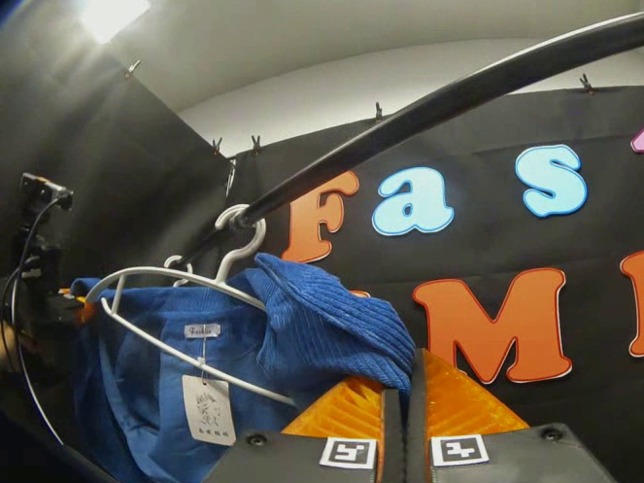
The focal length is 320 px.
(1) Does the point at (603,248) lie farther from the camera than the point at (135,163)?
Solution: nope
(2) Please tell me the depth of the point at (302,140) as seen from the camera. [centimeters] A rough figure will do.
Solution: 129 centimetres
(3) What's the distance from my viewpoint to the rail @ (492,77) in centimeters? A rough figure will do.
Solution: 11 centimetres
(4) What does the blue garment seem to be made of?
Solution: Ribbed knit fabric
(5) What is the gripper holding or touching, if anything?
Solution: It seems to be gripping part of the blue garment
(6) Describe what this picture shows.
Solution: A blue garment with a paper tag is on a white hanger near a dark rail, with an orange and black gripper in front and large colourful letters on a black backdrop.
